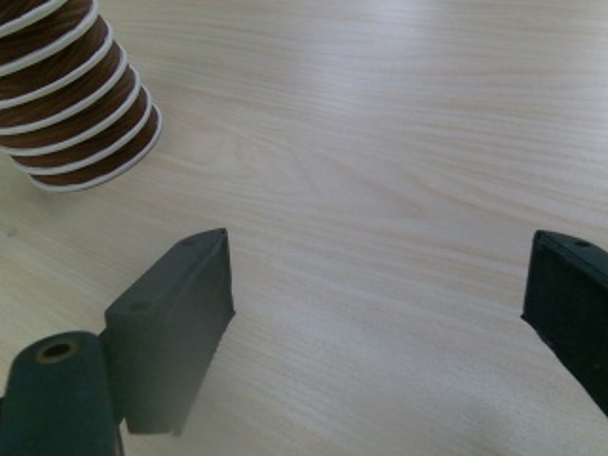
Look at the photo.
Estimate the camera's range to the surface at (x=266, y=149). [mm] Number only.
241
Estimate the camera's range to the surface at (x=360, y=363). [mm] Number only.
153
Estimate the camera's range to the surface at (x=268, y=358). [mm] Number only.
162
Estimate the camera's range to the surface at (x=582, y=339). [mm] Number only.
76
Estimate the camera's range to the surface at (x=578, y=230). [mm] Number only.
166
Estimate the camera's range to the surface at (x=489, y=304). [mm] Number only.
155
